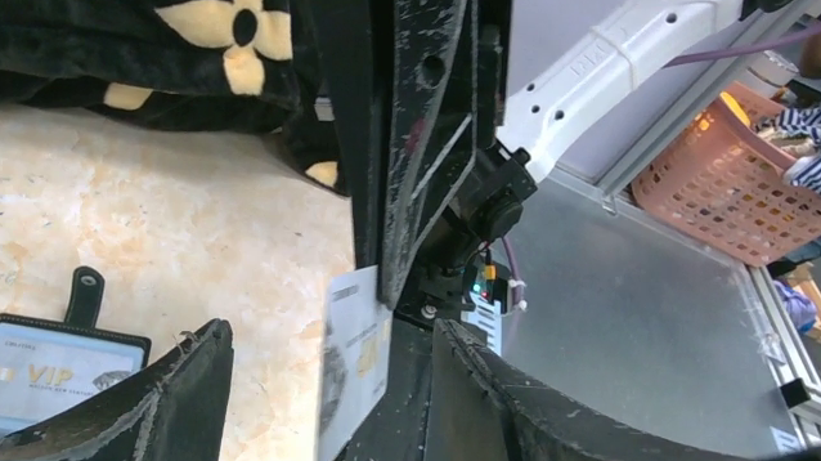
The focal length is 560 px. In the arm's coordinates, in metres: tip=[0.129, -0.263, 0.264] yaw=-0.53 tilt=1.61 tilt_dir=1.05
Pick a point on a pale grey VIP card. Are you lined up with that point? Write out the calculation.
Pale grey VIP card: pixel (357, 318)
Going straight down, the gripper lands at: (330, 333)
Offset right in the picture ≈ 0.012 m
Offset up in the picture ≈ 0.015 m
Picture right, in the arm's axes = (cos(yaw), sin(yaw)) = (cos(-0.53), sin(-0.53)) = (0.863, -0.506)
Picture up, in the arm's axes = (-sin(yaw), cos(yaw)) = (0.506, 0.863)
Move = offset right × picture right + offset up × picture up = 0.012 × (0.863, -0.506) + 0.015 × (0.506, 0.863) = (0.018, 0.007) m
New position = tip + move = (0.129, -0.263) + (0.018, 0.007) = (0.147, -0.256) m
Length of the move = √(0.018² + 0.007²) = 0.019 m
Lined up (within 0.02 m)? 0.019 < 0.02, so yes
